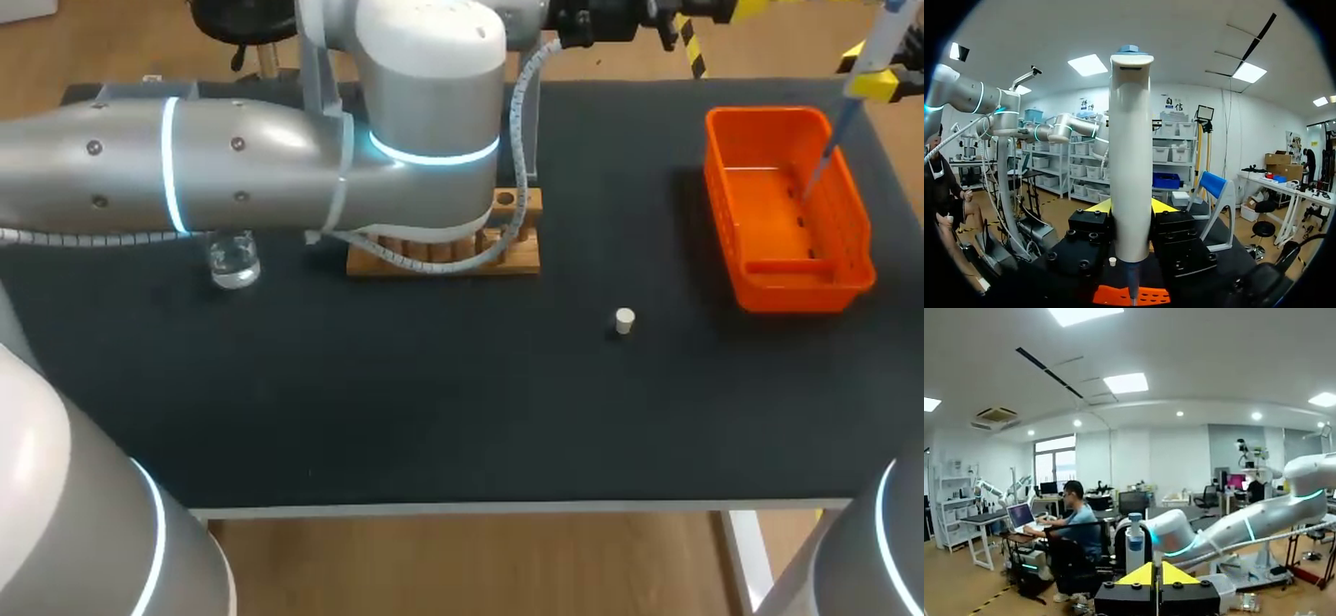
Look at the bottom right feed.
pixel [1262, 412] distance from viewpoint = 3.60 m
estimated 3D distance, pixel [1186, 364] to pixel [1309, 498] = 2.47 m
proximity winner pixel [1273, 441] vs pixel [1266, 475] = pixel [1266, 475]
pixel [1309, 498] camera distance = 0.32 m
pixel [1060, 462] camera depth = 5.57 m
